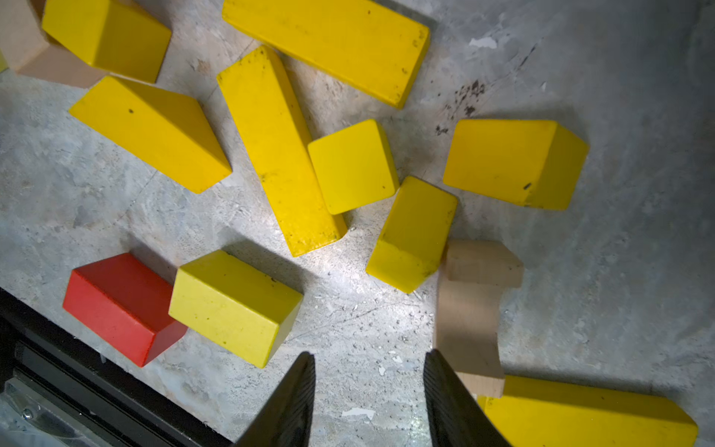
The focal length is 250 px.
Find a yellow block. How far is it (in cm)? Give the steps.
Position in the image: (152, 120)
Opposite edges: (139, 158), (180, 94)
Span in pixels = √((180 − 139)² + (158 − 94)²) = 76 px
Real span ≈ 3.5 cm
Depth = focal length × real span ÷ span in pixels = 250 × 3.5 ÷ 76 = 11.5 cm
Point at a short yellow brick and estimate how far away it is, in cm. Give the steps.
Position in the image: (406, 258)
Opposite edges: (393, 286), (436, 187)
Span in pixels = √((436 − 393)² + (286 − 187)²) = 108 px
Real span ≈ 5.0 cm
Depth = focal length × real span ÷ span in pixels = 250 × 5.0 ÷ 108 = 11.6 cm
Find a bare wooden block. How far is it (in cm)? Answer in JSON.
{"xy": [485, 267], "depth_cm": 10.2}
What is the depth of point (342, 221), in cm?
13.2
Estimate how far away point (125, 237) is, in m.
0.162
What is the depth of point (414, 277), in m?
0.115
